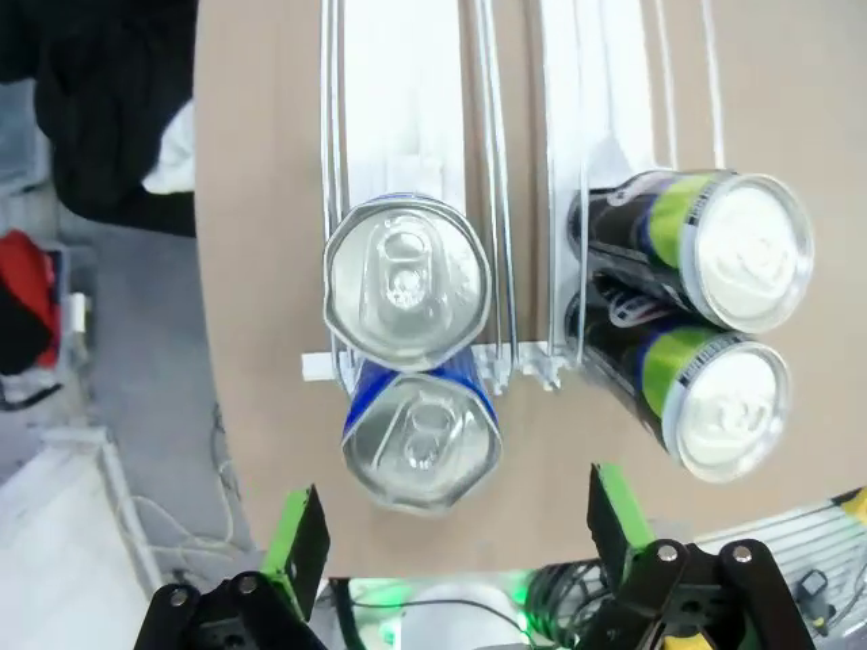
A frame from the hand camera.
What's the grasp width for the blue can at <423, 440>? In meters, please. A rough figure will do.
About 0.05 meters.
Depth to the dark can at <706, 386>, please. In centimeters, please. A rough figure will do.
Somewhere near 15 centimeters.
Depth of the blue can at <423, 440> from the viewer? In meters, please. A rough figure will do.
Depth: 0.16 meters.
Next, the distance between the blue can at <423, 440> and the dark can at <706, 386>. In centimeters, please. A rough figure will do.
Looks like 10 centimeters.
